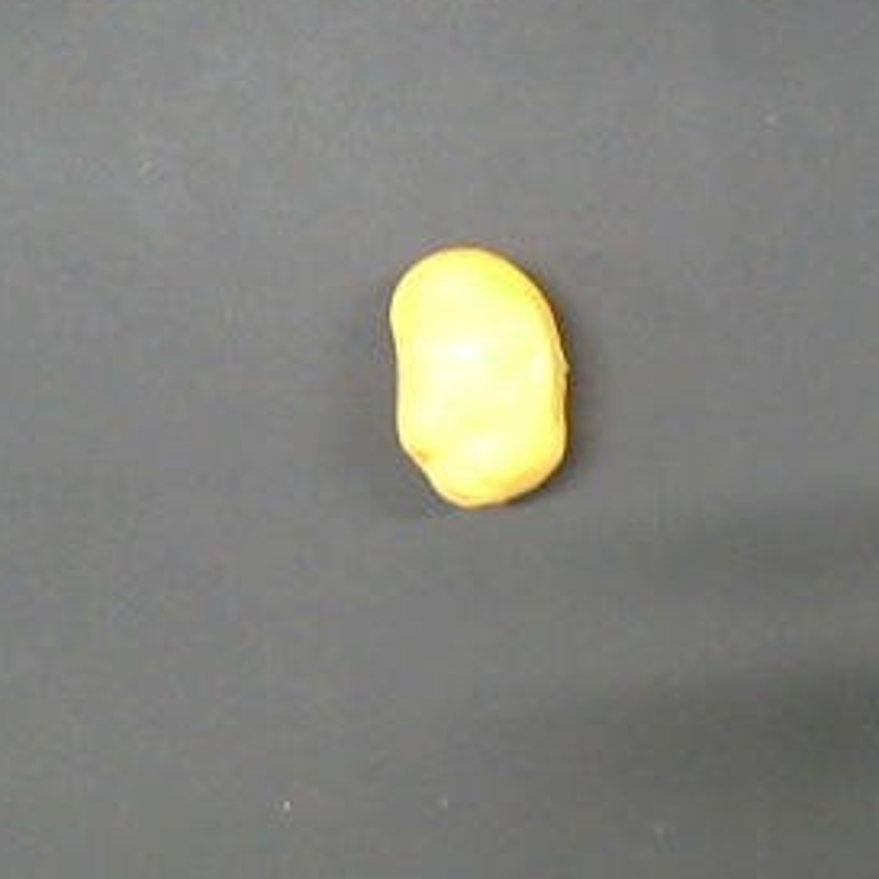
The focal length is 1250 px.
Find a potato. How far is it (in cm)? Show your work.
Pixel: (474, 381)
Edge pixels: (471, 250), (491, 507)
Apparent size = √((491 - 471)² + (507 - 250)²) = 258 px
Actual size ≈ 9.2 cm
Distance = focal length · actual size / apparent size = 1250 · 9.2 / 258 = 44.6 cm
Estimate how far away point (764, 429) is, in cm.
49.5
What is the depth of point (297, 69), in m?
0.46
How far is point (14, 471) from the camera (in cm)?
49.4
